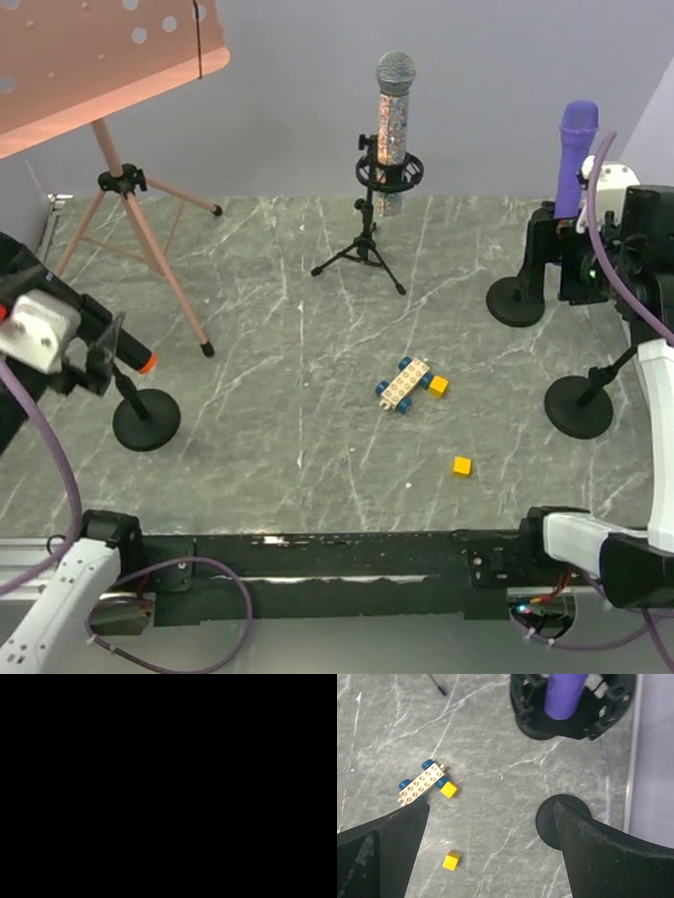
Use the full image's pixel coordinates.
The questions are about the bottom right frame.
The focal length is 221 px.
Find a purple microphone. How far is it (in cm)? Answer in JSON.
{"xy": [566, 680], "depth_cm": 17.4}
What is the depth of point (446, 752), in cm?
47.7
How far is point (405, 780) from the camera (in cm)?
45.8
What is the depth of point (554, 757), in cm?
46.8
